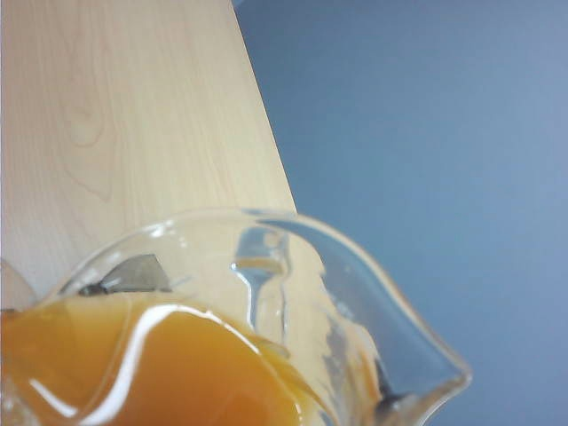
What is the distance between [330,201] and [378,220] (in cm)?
15.0

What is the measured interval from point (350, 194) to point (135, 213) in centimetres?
76.7

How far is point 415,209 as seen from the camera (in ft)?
3.341

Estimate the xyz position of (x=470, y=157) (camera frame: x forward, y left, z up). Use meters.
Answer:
(0.955, -0.428, 0.128)

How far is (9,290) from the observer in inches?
11.13

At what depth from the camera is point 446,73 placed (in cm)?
96.1

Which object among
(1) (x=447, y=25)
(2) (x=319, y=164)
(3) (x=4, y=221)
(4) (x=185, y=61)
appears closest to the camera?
(3) (x=4, y=221)

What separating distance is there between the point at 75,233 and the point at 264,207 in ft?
1.034

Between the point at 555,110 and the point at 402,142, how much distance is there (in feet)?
1.067

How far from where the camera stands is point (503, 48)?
2.897 feet

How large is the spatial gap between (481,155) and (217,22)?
64.8 cm

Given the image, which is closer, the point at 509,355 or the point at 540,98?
the point at 540,98

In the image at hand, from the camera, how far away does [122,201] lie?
1.310 ft

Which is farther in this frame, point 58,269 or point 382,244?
point 382,244

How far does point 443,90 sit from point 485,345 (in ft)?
2.077

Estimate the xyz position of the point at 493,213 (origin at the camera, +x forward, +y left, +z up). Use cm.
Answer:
(94.9, -47.7, -0.4)

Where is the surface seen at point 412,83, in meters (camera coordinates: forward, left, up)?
(1.011, -0.307, 0.319)

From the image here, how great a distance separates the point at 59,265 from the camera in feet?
1.055

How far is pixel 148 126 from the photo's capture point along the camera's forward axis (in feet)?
1.564

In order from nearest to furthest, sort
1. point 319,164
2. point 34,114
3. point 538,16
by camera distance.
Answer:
point 34,114 → point 538,16 → point 319,164

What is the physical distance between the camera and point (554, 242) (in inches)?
35.53

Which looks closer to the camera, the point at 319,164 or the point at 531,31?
the point at 531,31

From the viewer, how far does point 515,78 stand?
34.69 inches
